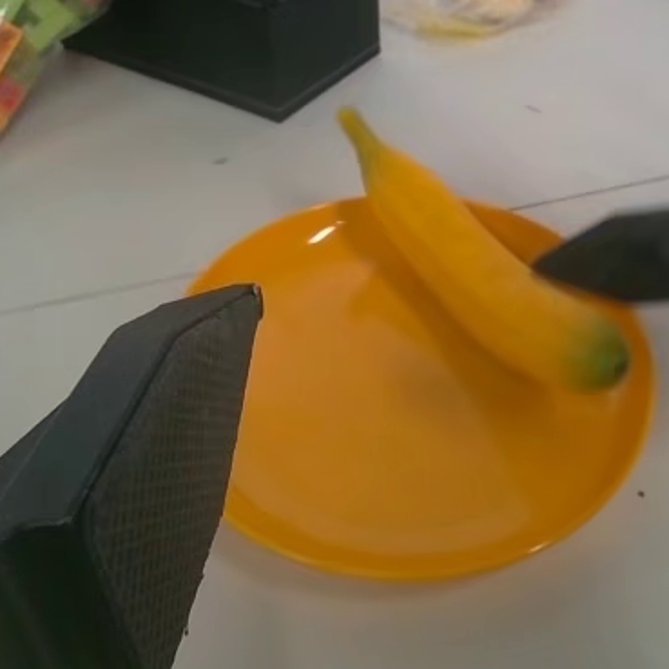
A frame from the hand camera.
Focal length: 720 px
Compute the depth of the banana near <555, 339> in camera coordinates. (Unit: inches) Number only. 10.0
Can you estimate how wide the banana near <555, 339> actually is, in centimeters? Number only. 3.4
